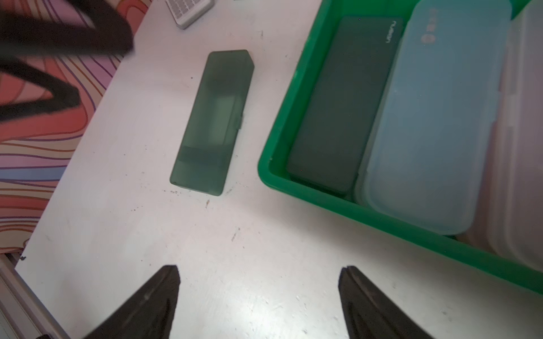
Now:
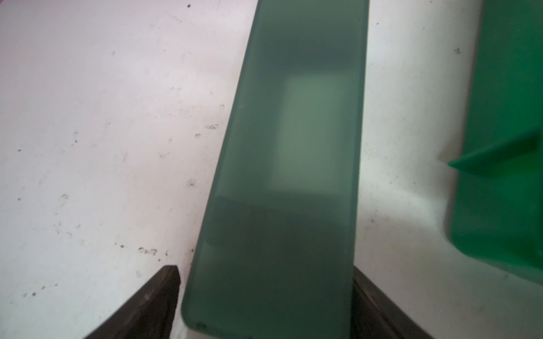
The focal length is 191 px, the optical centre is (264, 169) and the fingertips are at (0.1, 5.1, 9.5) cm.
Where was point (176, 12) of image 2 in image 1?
[186, 81]
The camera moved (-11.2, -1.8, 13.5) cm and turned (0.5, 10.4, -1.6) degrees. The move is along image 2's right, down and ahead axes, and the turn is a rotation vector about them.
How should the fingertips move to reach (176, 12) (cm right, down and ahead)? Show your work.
In image 1: (186, 81)
Lens distortion: small
Without the rotation = (186, 81) rotated by (-0.5, -10.4, 1.6) degrees = (145, 72)
Shift in y = 72 - 12 = 60 px
Pixels from centre = 72 - 169 = -97 px
Depth = (focal length · move down - pixels from centre · move ahead) / shift = (191 · (-1.8) - (-97) · 13.5) / 60 = (-343.8 - (-1309.5)) / 60 = 965.7 / 60 = 16.1 cm
Right of the camera ≈ -7.4 cm
Down from the camera ≈ -12.5 cm
From the fingertips = (right, down, depth) - fingertips = (-7.4, -12.5, 16.1) - (0.1, 5.1, 9.5) = (-7.5, -17.6, 6.6) cm
Would the fingertips close on that exact spot? no
